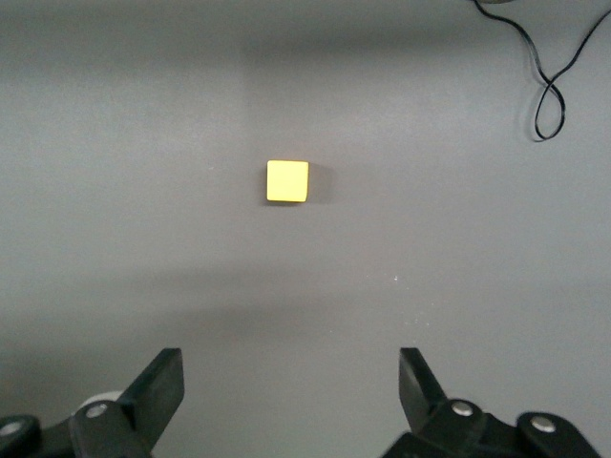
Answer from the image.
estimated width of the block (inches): 2
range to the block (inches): 19
